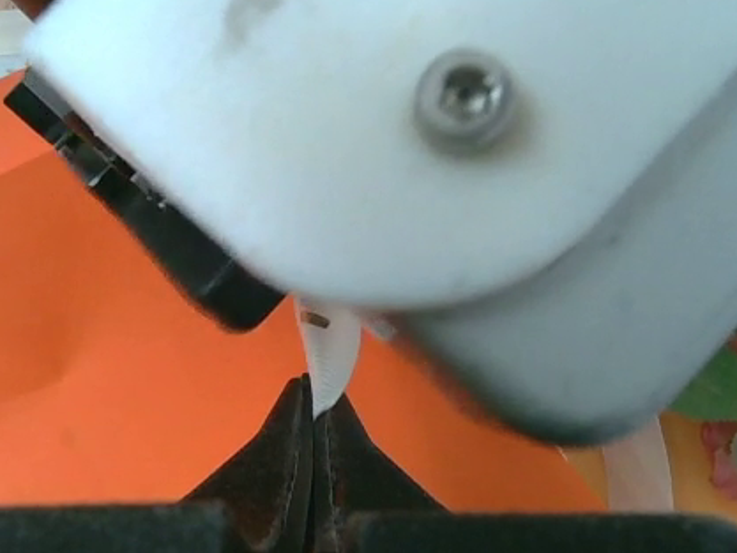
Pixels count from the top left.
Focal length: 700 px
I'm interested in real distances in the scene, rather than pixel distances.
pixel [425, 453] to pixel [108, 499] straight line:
3.9 inches
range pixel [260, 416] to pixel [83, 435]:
2.1 inches
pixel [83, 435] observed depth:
7.9 inches
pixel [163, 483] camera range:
7.9 inches
